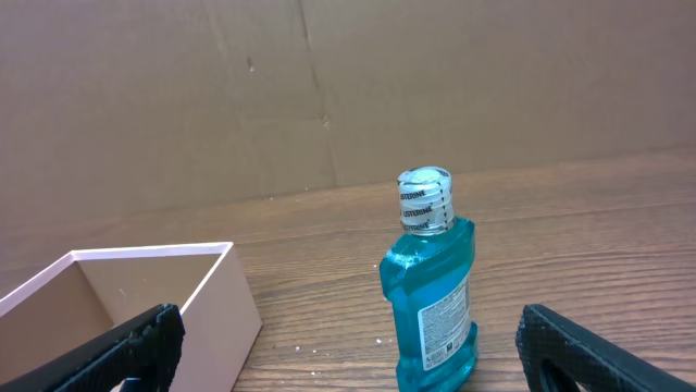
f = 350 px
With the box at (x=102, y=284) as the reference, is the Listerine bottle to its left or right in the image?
right

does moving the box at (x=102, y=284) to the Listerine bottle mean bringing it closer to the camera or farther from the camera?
closer

